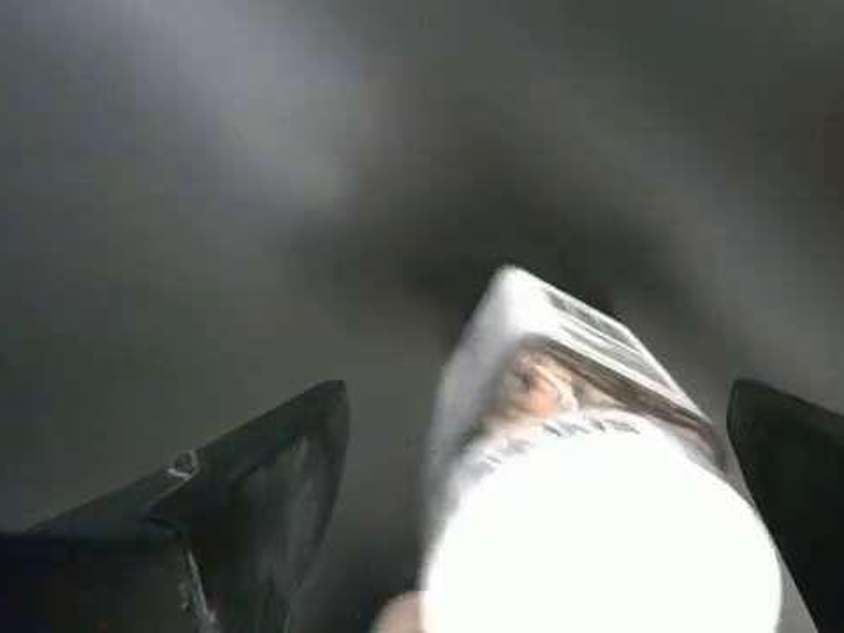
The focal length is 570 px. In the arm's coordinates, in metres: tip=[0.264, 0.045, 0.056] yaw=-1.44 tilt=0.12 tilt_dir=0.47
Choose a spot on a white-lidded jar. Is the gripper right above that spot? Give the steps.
White-lidded jar: at (589, 475)
Spot straight below the gripper: (553, 409)
Offset right in the picture ≈ 0.001 m
Offset up in the picture ≈ 0.009 m (measured in the arm's xy plane; from this camera angle, the point appears below the landing spot)
Picture right, in the arm's axes = (cos(yaw), sin(yaw)) = (cos(-1.44), sin(-1.44)) = (0.130, -0.991)
Picture up, in the arm's axes = (-sin(yaw), cos(yaw)) = (0.991, 0.130)
Move = offset right × picture right + offset up × picture up = 0.001 × (0.130, -0.991) + 0.009 × (0.991, 0.130) = (0.009, 0.000) m
Goal = tip + move = (0.264, 0.045) + (0.009, 0.000) = (0.273, 0.045) m
Length of the move = √(0.009² + 0.000²) = 0.009 m
Lined up (within 0.02 m)? 0.009 < 0.02, so yes
